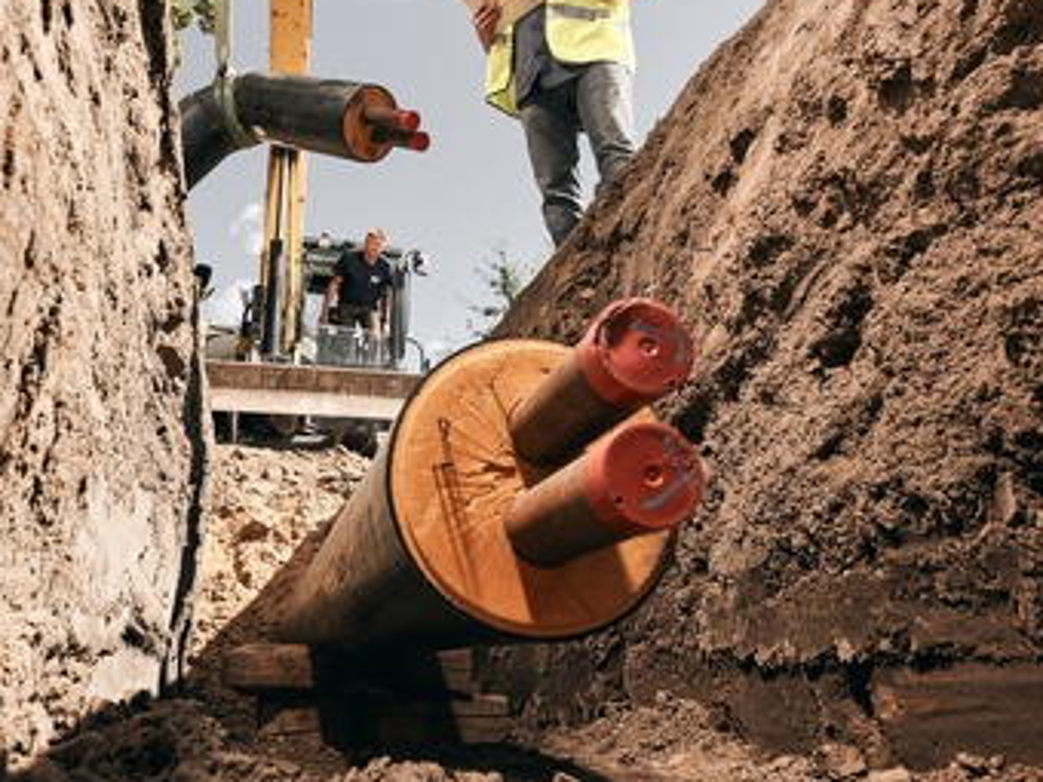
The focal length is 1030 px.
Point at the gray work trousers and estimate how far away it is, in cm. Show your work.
Pixel: (565, 130)
Endpoints: (547, 231), (605, 62)
Size in the image = √((605 − 547)² + (231 − 62)²) = 179 px
True size ≈ 73.1 cm
Depth = focal length × true size ÷ size in the image = 1030 × 73.1 ÷ 179 = 420.6 cm
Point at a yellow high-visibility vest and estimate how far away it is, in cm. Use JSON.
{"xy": [565, 23], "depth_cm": 399.6}
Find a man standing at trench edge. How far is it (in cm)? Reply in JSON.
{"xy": [565, 47], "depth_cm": 399.3}
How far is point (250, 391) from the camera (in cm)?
499.0
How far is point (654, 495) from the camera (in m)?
1.743
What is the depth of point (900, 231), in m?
2.282
